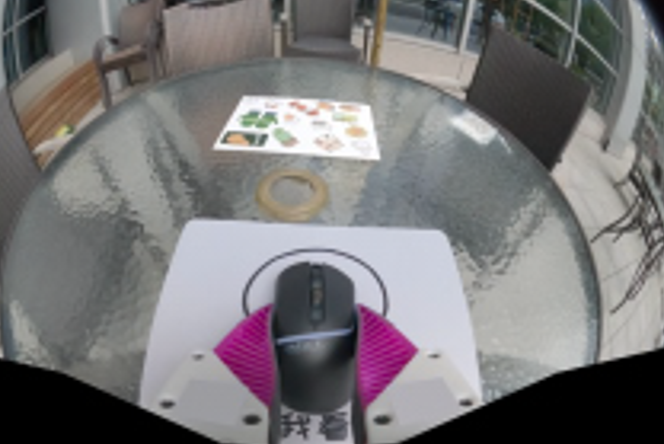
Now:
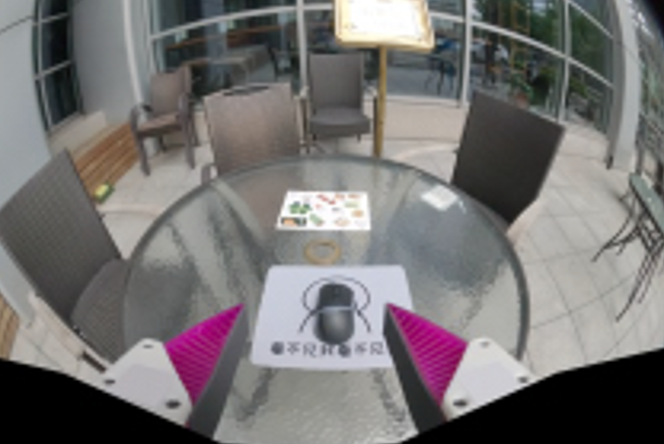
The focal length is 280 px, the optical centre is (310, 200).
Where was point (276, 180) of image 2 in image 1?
[231, 87]
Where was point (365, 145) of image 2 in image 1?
hidden
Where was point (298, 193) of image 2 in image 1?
[259, 99]
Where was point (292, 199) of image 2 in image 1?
[247, 107]
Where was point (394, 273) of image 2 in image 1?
[432, 246]
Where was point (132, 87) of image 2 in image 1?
[101, 22]
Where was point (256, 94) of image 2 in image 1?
[228, 5]
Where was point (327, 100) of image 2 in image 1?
[311, 28]
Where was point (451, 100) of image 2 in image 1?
[450, 46]
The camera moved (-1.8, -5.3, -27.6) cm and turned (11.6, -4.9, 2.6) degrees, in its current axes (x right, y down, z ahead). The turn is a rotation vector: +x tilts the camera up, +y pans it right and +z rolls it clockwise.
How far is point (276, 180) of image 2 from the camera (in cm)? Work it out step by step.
Same point in image 1: (231, 87)
Lens distortion: too large to triangulate
Depth by eye ≈ 82.3 cm
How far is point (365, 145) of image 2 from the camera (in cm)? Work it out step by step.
Same point in image 1: hidden, so can't triangulate
Depth by eye ≈ 276.8 cm
